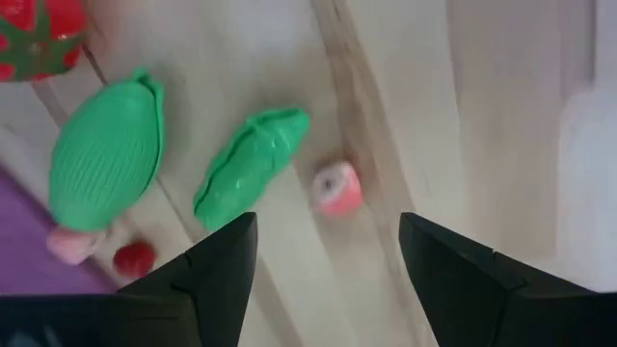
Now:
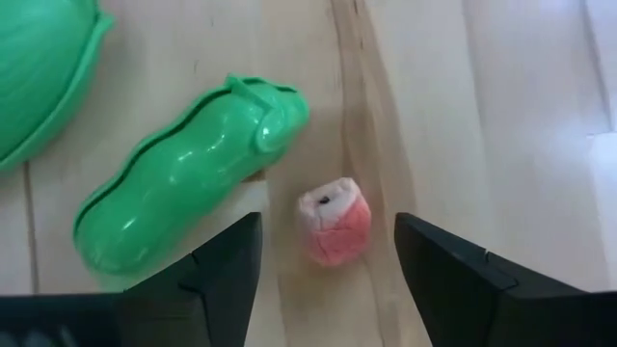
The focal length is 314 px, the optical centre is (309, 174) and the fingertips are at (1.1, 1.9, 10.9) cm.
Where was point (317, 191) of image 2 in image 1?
[324, 174]
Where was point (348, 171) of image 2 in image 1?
[347, 148]
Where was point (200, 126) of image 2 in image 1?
[240, 158]
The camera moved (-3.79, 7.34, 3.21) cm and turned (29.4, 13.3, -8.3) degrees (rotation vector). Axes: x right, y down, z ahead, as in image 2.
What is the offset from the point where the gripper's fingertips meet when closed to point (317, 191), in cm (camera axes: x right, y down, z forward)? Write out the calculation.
Same point in image 1: (324, 174)
Lens distortion: small
With the camera's turn undone = (324, 174) rotated by (-29.4, -13.3, 8.3) degrees = (232, 350)
Parallax in y = 350 - 191 = 159 px
Pixels from centre = 350 - 174 = 176 px
Depth = (focal length × move down - pixels from centre × move ahead) / parallax = (314 × 7.34 - 176 × 3.21) / 159 = (2304.76 - 564.96) / 159 = 1739.8 / 159 = 10.9 cm
Right of the camera = (x - centre x) × depth / focal length = (317 - 309) × 10.9 / 314 = 0.3 cm
Down from the camera = (y - centre y) × depth / focal length = (191 - 174) × 10.9 / 314 = 0.6 cm
From the fingertips = (right, down, depth) - fingertips = (0.3, 0.6, 10.9) - (1.1, 1.9, 10.9) = (-0.8, -1.3, 0.0) cm
Between the fingers? maybe
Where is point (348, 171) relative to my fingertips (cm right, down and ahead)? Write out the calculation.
Same point in image 1: (347, 148)
Lens distortion: small
With the camera's turn undone = (347, 148) rotated by (-29.4, -13.3, 8.3) degrees = (263, 319)
Parallax in y = 319 - 171 = 148 px
Pixels from centre = 319 - 174 = 145 px
Depth = (focal length × move down - pixels from centre × move ahead) / parallax = (314 × 7.34 - 145 × 3.21) / 148 = (2304.76 - 465.45) / 148 = 1839.31 / 148 = 12.4 cm
Right of the camera = (x - centre x) × depth / focal length = (348 - 309) × 12.4 / 314 = 1.5 cm
Down from the camera = (y - centre y) × depth / focal length = (171 - 174) × 12.4 / 314 = -0.1 cm
From the fingertips = (right, down, depth) - fingertips = (1.5, -0.1, 12.4) - (1.1, 1.9, 10.9) = (0.4, -2.0, 1.5) cm
Between the fingers? no
